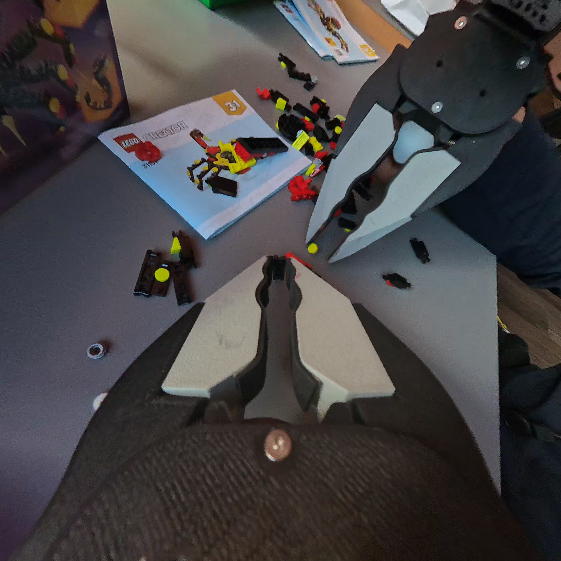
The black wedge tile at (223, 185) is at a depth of 180mm.
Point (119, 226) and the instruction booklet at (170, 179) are 48mm apart.
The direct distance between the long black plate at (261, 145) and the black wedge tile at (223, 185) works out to 55mm.
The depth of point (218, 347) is 76mm.
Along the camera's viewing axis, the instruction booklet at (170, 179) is 168mm out.
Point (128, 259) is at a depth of 144mm.
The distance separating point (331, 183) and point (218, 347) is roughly 142mm.
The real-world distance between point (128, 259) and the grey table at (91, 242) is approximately 22mm.
